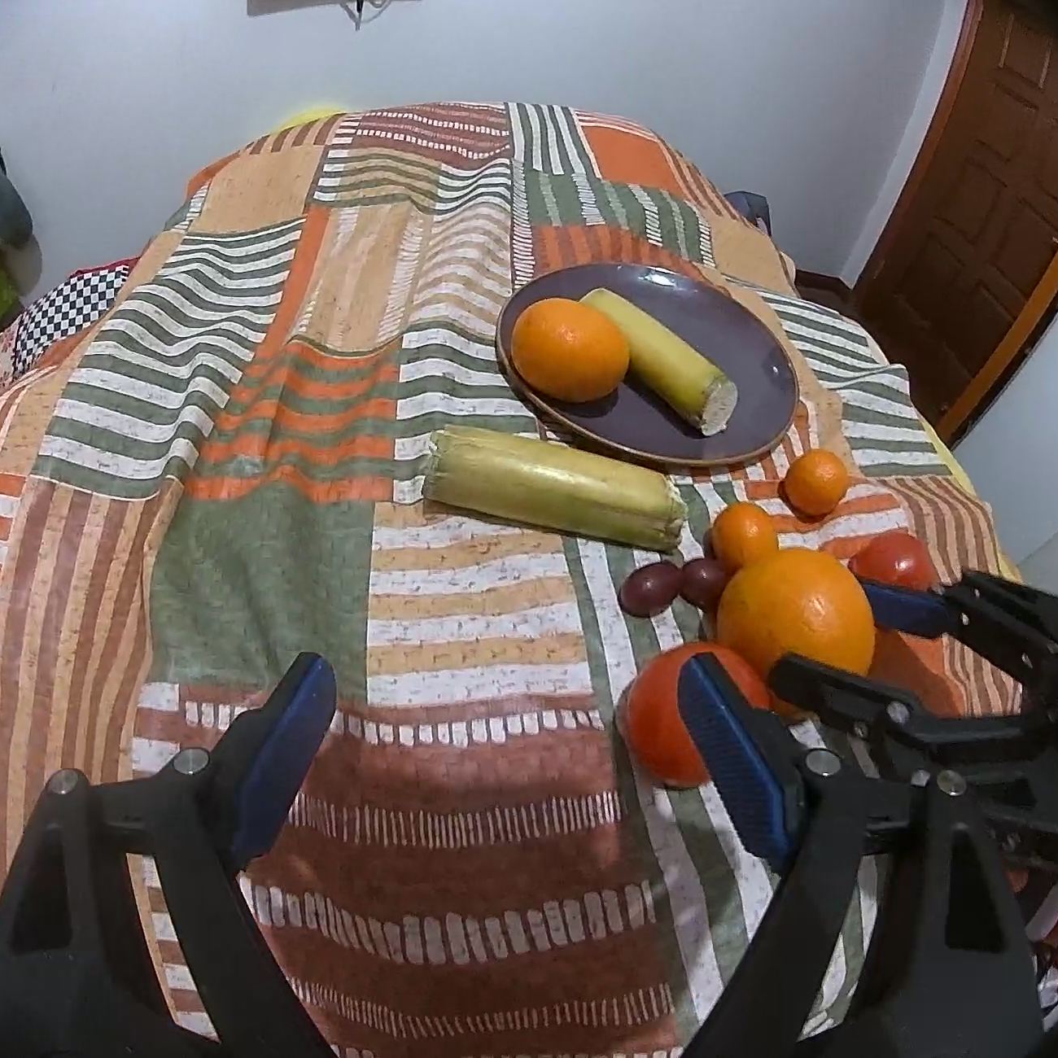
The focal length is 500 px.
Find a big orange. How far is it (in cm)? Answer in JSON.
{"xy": [568, 351], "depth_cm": 23.5}
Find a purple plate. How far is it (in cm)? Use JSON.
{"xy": [631, 420], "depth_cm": 26.9}
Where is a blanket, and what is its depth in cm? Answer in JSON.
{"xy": [192, 497], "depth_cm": 20.7}
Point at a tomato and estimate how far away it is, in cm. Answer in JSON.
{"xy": [894, 556], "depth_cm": 19.0}
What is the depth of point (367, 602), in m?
0.193
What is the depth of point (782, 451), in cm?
26.2
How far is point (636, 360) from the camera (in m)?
0.268
